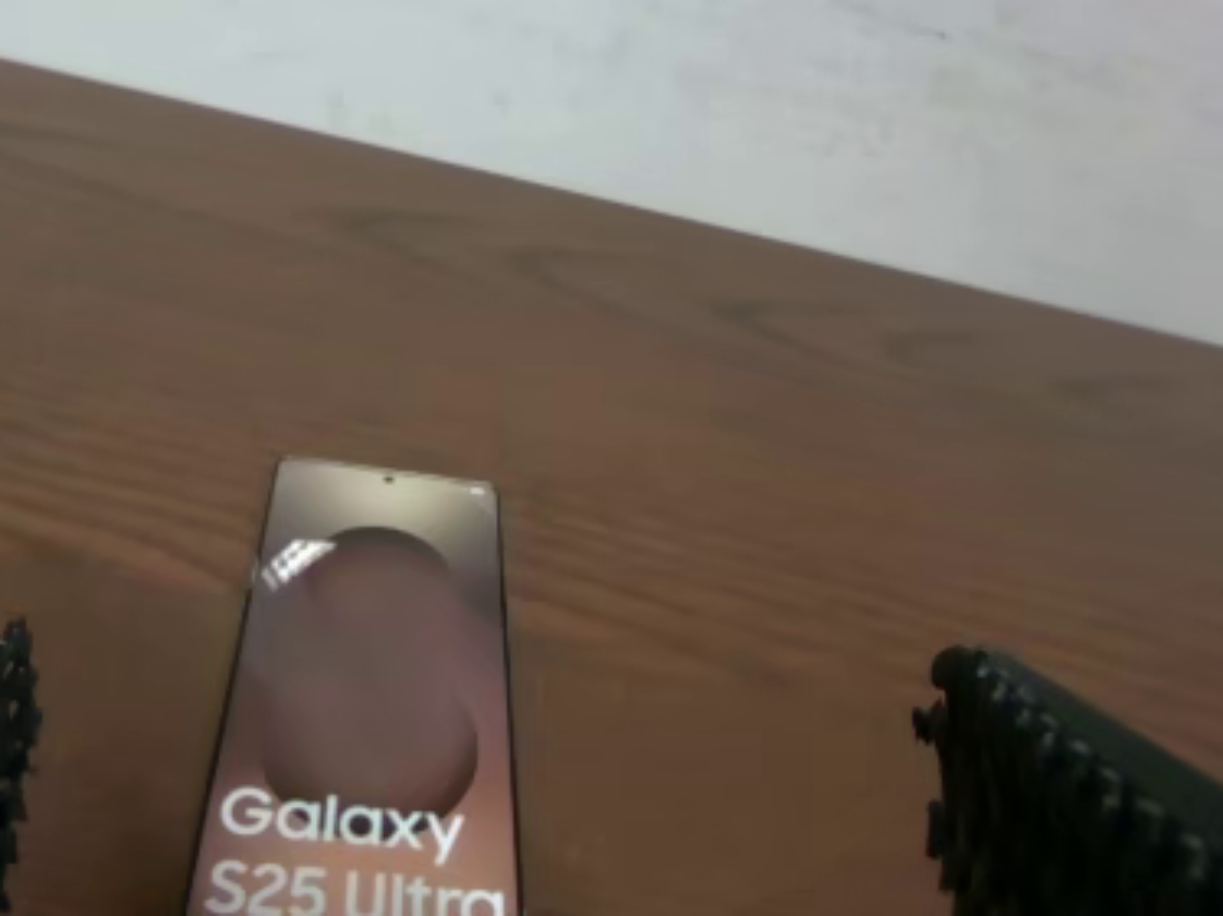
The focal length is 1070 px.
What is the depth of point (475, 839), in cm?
25.6
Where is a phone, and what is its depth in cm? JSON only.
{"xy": [358, 806], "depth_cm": 25.6}
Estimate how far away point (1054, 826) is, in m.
0.076
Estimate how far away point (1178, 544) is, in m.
0.468
